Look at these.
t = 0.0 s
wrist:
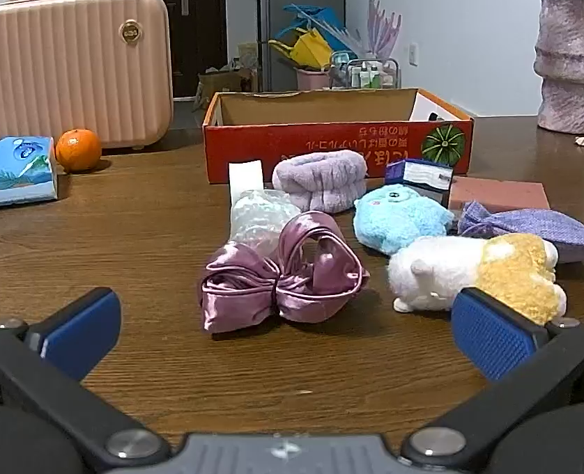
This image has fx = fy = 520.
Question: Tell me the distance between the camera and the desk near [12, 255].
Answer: ~44.2 centimetres.

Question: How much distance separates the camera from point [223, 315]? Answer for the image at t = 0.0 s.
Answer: ~33.4 centimetres.

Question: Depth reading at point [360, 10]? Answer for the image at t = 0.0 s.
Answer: ~276.9 centimetres.

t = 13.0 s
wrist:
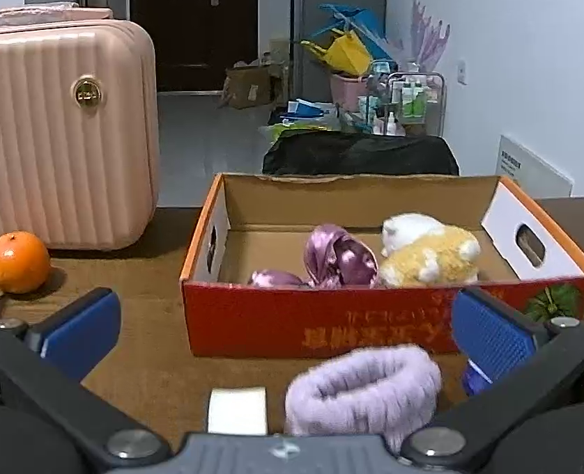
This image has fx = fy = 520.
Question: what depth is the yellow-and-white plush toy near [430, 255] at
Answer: ~43.5 centimetres.

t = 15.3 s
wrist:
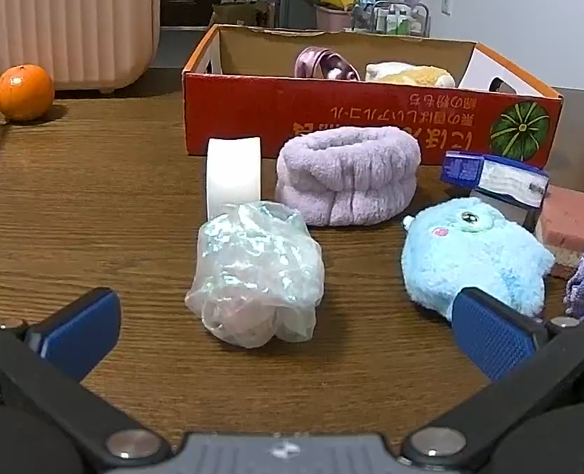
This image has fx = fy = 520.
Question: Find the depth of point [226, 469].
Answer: ~5.9 centimetres.

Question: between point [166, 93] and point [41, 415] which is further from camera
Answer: Point [166, 93].

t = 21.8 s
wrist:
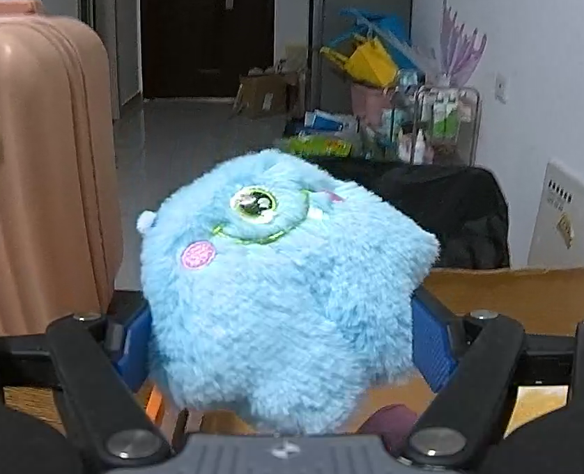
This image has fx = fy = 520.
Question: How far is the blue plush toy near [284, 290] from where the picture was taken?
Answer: ~12.9 centimetres.

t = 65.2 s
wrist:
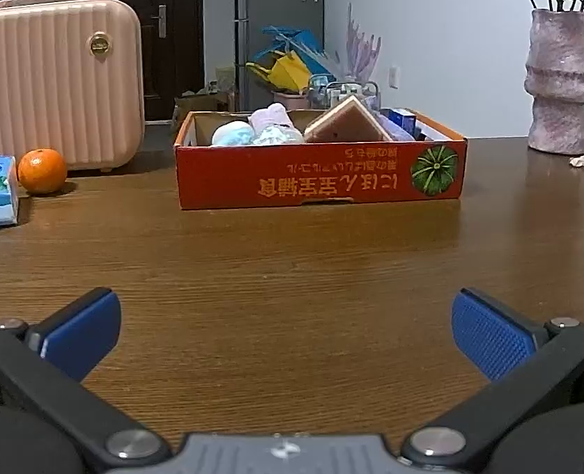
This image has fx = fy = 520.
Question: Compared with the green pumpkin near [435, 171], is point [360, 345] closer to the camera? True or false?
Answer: True.

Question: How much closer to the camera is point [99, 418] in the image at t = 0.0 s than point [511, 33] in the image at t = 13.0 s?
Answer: 134.2 centimetres.

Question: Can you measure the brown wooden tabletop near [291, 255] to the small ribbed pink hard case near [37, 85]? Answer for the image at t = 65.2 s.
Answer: ~42.0 centimetres.

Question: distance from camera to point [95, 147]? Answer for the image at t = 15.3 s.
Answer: ~42.5 centimetres.

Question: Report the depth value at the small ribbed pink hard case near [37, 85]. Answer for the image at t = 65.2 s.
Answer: ~60.3 centimetres.

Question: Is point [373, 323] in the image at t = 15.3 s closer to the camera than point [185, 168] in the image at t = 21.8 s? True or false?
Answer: True.

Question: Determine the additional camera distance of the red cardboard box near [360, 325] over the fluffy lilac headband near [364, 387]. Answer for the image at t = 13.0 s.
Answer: ~6.4 centimetres.

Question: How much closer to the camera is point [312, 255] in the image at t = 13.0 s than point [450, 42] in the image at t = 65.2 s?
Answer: 112.8 centimetres.

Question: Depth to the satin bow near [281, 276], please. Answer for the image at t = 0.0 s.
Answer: ~35.1 centimetres.

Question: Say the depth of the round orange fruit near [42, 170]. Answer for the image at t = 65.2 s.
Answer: ~57.8 centimetres.

